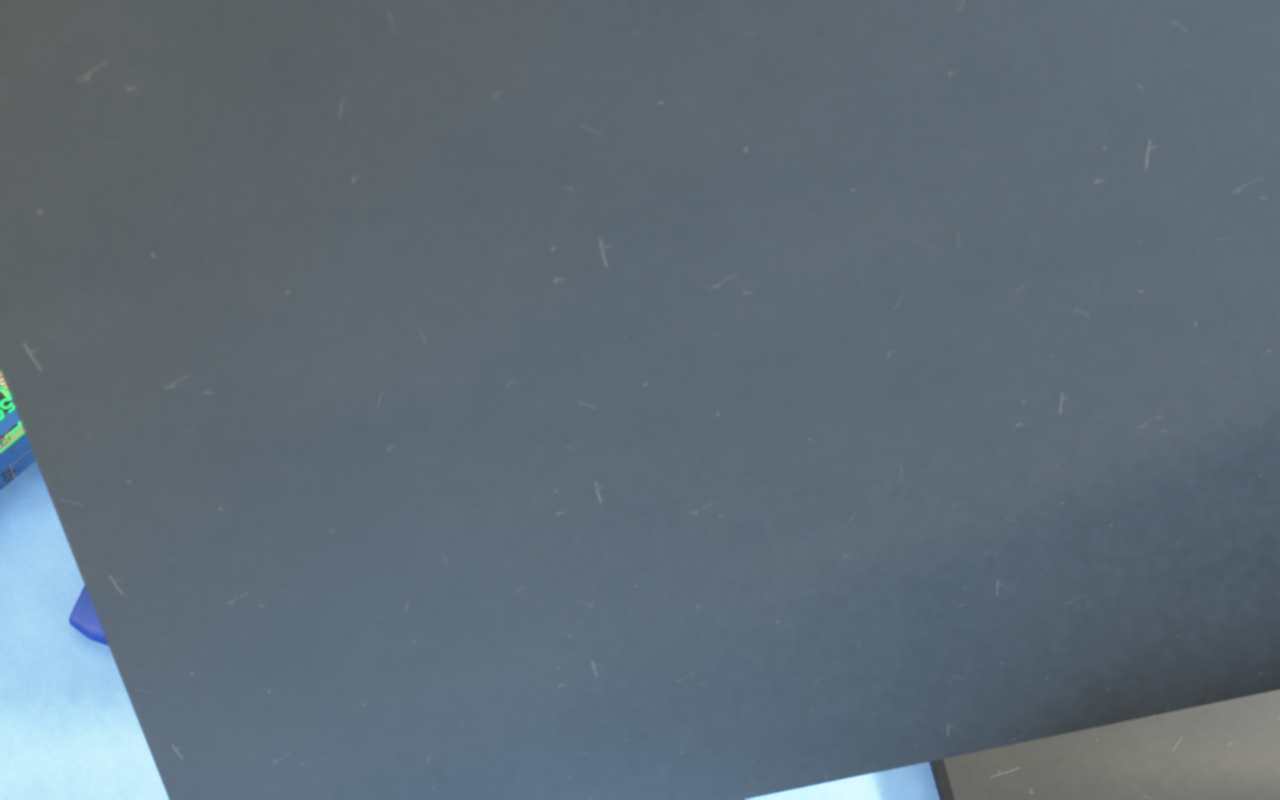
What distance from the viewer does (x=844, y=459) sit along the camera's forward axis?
44.7 centimetres

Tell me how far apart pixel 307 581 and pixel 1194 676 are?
0.722ft

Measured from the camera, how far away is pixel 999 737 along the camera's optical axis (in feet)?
1.94

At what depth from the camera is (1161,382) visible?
17.60 inches

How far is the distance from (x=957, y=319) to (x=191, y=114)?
0.13 metres

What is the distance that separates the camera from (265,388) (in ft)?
1.26

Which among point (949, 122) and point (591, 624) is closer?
point (949, 122)

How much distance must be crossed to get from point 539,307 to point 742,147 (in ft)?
0.14

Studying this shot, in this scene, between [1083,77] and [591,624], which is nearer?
[1083,77]

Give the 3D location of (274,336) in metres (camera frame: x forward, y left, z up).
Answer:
(0.371, 0.048, 0.008)

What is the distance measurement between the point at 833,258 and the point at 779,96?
0.04 metres

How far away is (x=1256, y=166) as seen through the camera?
389 mm

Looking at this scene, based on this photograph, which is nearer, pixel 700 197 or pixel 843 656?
pixel 700 197

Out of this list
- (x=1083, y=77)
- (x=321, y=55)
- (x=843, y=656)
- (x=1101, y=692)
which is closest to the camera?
(x=321, y=55)

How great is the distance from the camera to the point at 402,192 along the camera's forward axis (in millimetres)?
346

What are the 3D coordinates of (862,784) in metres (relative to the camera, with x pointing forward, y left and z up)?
(0.705, -0.056, -0.096)

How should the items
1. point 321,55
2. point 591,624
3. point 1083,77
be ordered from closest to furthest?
point 321,55, point 1083,77, point 591,624

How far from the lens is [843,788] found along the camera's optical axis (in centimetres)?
70.5

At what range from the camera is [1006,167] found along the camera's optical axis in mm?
374

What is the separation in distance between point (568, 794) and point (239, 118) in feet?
0.87

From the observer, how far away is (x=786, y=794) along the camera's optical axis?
704 millimetres

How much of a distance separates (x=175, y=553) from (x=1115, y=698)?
0.776ft

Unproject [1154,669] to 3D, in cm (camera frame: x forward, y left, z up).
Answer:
(57.4, -10.4, -5.5)
